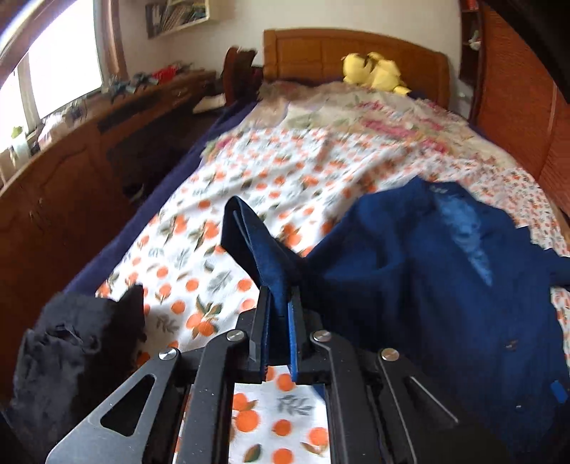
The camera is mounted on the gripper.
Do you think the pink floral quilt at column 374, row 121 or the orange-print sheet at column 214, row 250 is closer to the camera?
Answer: The orange-print sheet.
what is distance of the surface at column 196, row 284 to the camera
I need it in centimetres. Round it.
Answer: Roughly 26 centimetres.
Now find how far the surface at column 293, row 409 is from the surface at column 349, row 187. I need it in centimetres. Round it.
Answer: Roughly 32 centimetres.
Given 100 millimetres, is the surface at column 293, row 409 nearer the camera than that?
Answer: No.
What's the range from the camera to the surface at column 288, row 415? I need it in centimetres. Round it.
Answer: Roughly 15 centimetres.
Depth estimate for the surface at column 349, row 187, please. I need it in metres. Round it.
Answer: Roughly 0.35 metres.
